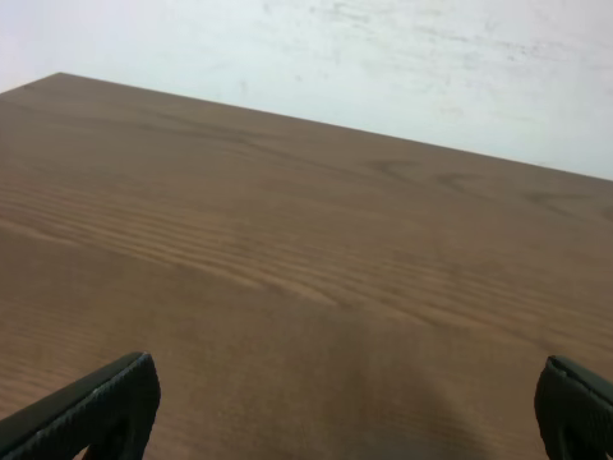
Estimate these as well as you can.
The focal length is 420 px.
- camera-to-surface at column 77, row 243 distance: 0.37 metres
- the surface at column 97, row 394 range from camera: 0.08 metres
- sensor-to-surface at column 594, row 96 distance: 0.52 metres
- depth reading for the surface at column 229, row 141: 0.55 metres
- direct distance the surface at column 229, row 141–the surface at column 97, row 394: 0.50 metres
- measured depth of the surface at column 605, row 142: 0.55 metres
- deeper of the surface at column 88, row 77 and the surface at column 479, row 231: The surface at column 88, row 77
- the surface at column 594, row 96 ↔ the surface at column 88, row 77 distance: 0.76 metres
